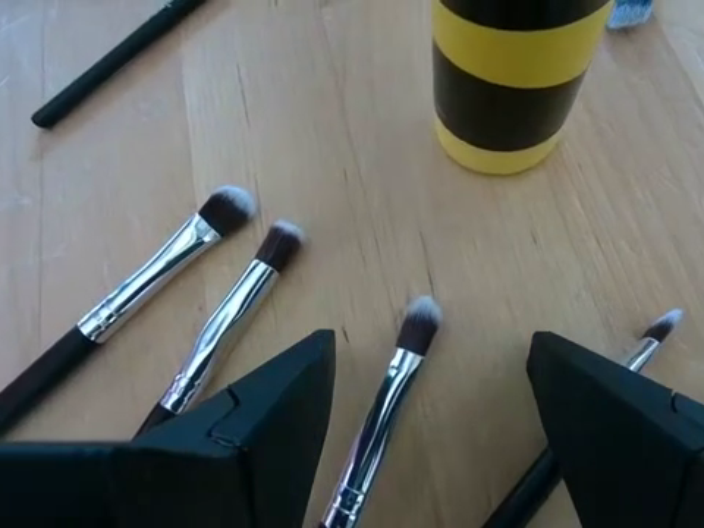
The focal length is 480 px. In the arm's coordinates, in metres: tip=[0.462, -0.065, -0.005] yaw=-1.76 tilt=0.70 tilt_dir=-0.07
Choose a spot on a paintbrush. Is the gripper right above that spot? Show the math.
Paintbrush: pixel (382, 411)
Spot straight below the gripper: (432, 352)
Error right in the picture ≈ -0.012 m
Error up in the picture ≈ -0.013 m
Picture right, in the arm's axes = (cos(yaw), sin(yaw)) = (cos(-1.76), sin(-1.76)) = (-0.188, -0.982)
Picture up, in the arm's axes = (-sin(yaw), cos(yaw)) = (0.982, -0.188)
Move = error right × picture right + error up × picture up = -0.012 × (-0.188, -0.982) + (-0.013) × (0.982, -0.188) = (-0.011, 0.014) m
New position = tip + move = (0.462, -0.065) + (-0.011, 0.014) = (0.451, -0.051) m
Length of the move = √((-0.011)² + 0.014²) = 0.018 m
Lined up (within 0.02 m)? 0.018 < 0.02, so yes
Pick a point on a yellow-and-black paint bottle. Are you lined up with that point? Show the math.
Yellow-and-black paint bottle: pixel (517, 79)
Spot straight below the gripper: (432, 352)
Error right in the picture ≈ 0.018 m
Error up in the picture ≈ 0.044 m
Picture right, in the arm's axes = (cos(yaw), sin(yaw)) = (cos(-1.76), sin(-1.76)) = (-0.188, -0.982)
Picture up, in the arm's axes = (-sin(yaw), cos(yaw)) = (0.982, -0.188)
Move = error right × picture right + error up × picture up = 0.018 × (-0.188, -0.982) + 0.044 × (0.982, -0.188) = (0.040, -0.026) m
New position = tip + move = (0.462, -0.065) + (0.040, -0.026) = (0.502, -0.091) m
Length of the move = √(0.040² + (-0.026)²) = 0.048 m
Lined up (within 0.02 m)? 0.048 ≥ 0.02, so no
